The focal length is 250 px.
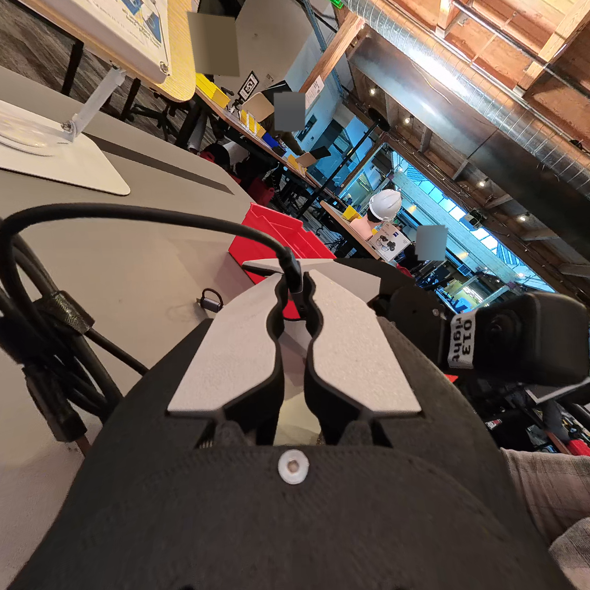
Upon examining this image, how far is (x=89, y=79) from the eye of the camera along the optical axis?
8.760 ft

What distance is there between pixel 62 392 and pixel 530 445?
2.966 metres

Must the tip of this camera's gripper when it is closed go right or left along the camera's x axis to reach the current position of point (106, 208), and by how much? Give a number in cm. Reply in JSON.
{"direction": "left", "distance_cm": 5.9}

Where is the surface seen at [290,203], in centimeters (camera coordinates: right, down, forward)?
(-7.7, -170.4, 461.5)

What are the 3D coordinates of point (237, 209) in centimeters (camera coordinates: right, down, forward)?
(-15.8, -23.8, 68.7)

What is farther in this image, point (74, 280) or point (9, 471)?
point (74, 280)

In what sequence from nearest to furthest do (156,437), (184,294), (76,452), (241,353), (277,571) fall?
(277,571)
(156,437)
(241,353)
(76,452)
(184,294)

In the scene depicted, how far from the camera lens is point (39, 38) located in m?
2.548

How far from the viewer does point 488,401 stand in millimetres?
1993

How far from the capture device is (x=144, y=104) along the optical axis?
3434 millimetres

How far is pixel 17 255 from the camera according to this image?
9.1 centimetres

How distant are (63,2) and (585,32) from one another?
169.43 inches

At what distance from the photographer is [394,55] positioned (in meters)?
3.683

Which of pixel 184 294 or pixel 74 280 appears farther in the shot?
pixel 184 294

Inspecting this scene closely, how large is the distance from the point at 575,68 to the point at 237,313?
4.589m

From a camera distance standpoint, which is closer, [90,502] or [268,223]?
[90,502]

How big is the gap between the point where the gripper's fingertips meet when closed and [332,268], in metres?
0.046

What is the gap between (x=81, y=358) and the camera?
103 mm

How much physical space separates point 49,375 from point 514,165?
4794mm

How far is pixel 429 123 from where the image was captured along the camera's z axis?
3684 mm

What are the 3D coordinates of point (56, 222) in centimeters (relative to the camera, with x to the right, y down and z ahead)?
(-25.5, -7.7, 26.4)

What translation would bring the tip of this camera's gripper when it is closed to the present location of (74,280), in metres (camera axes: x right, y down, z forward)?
(-0.208, -0.003, 0.090)

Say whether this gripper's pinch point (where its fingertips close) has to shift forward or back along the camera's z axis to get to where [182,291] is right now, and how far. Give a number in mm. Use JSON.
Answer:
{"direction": "forward", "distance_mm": 176}

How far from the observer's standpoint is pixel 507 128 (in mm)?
2918

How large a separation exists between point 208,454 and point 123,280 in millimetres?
282

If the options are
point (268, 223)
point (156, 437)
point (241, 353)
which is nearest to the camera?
point (156, 437)

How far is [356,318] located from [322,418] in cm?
3.7
